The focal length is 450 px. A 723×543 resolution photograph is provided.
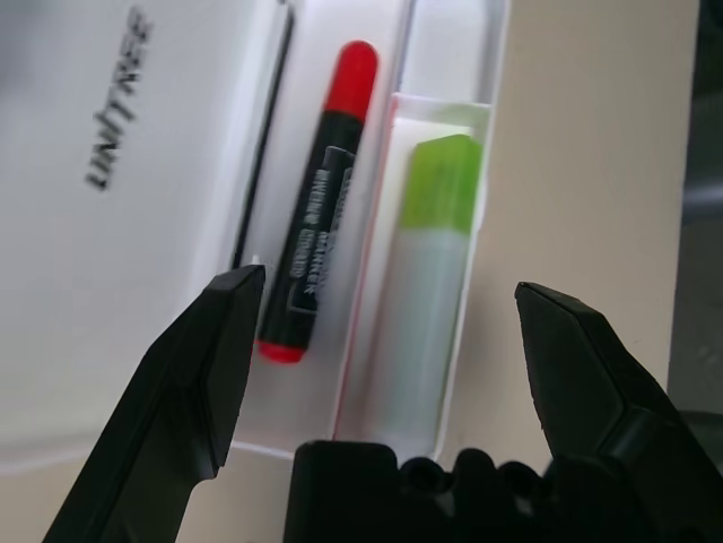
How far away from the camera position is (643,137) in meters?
0.167

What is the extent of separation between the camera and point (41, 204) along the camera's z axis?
11.1 centimetres

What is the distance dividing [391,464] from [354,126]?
0.131 meters

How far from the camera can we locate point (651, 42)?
173 mm

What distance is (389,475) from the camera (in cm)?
6.1

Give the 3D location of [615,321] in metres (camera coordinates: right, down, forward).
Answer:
(0.090, 0.017, 0.156)

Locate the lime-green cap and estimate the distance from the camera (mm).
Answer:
[442,186], 156 mm

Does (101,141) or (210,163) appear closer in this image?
(101,141)

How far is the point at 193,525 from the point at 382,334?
95 mm

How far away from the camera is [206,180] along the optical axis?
15.8 cm

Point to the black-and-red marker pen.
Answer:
(318,232)

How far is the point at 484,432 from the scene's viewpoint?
0.503ft

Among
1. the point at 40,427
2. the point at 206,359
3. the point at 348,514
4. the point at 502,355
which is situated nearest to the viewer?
the point at 348,514

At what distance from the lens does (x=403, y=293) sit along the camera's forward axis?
162 mm

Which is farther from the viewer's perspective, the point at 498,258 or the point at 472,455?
the point at 498,258

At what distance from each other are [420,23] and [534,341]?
139 mm

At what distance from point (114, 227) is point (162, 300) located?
29mm

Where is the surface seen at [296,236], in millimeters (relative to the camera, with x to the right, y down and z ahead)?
(-23, -13, 158)

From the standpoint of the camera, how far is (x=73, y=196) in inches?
4.64
